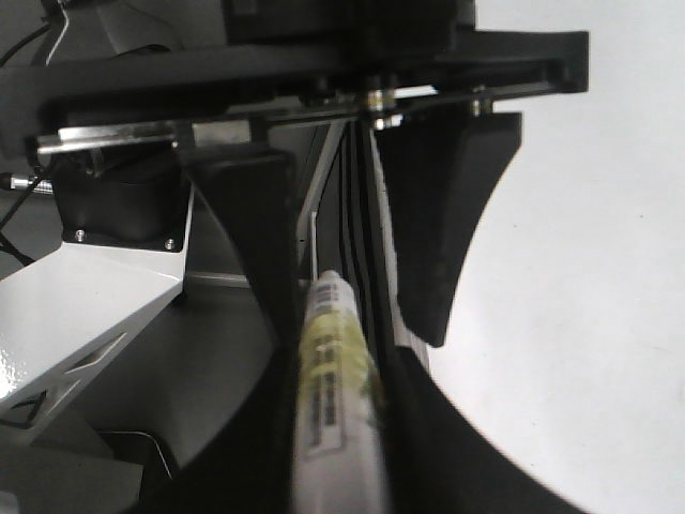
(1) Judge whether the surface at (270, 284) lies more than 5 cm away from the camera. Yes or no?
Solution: yes
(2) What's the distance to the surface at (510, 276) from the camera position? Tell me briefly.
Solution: 34.4 cm, roughly.
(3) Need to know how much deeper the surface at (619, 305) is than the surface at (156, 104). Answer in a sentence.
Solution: That's about 19.5 cm.
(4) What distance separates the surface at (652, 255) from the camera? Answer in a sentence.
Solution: Its depth is about 31.2 cm.
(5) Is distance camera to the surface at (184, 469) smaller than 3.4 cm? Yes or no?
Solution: no
